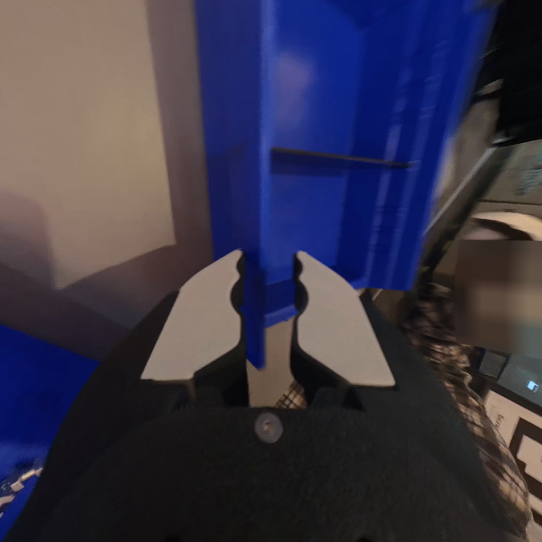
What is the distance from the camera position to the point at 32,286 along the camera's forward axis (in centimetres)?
14.7

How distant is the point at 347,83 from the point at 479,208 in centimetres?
324.9

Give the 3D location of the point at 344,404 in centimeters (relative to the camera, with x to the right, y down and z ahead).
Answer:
(2.1, 3.9, 6.6)

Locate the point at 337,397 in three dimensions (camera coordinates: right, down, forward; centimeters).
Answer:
(1.7, 3.3, 5.9)

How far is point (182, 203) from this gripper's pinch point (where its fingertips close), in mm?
96

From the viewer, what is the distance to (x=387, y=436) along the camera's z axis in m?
0.048

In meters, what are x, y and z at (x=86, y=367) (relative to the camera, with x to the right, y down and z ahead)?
(-0.132, 0.069, 0.162)

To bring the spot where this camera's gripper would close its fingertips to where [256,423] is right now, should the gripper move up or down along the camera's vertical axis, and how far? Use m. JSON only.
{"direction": "down", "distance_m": 0.044}

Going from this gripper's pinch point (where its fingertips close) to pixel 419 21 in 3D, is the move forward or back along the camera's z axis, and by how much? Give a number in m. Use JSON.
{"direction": "forward", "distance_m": 0.058}

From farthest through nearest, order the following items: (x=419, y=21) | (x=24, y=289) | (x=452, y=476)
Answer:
(x=419, y=21) → (x=24, y=289) → (x=452, y=476)

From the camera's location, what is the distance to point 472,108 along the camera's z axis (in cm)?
210.6

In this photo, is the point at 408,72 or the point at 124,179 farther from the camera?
the point at 408,72

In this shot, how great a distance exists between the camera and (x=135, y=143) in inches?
6.19

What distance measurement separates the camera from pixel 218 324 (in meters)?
0.079

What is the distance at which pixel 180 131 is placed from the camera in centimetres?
17.0

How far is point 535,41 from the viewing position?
975 millimetres

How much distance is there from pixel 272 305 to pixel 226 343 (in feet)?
0.517

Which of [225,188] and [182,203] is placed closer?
[225,188]

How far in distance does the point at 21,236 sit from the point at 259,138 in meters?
0.154

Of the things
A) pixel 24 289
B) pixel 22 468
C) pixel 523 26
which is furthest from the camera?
pixel 523 26

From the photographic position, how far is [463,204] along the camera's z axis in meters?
2.697

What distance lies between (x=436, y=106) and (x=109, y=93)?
10.54 inches

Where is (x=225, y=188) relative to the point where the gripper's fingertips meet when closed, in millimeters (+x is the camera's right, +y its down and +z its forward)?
(-31, -47, 13)

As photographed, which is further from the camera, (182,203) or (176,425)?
(182,203)

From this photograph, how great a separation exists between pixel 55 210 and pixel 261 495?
186 millimetres

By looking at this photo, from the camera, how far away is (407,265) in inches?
10.42
